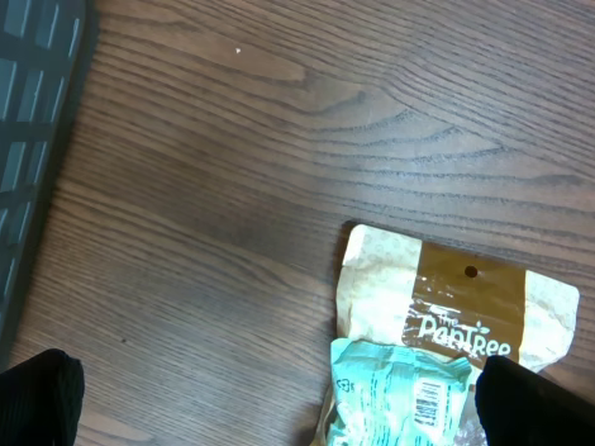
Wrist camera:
**Question:** Suppose the image is mirrored so that its top and bottom trade places. Is the snack pouch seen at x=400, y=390 then on the left or right side?
**Answer:** right

**Question:** Bucketing x into two bins where bin 0 is the right half, which does the snack pouch fall in, column 0 or column 1?
**Answer:** column 0

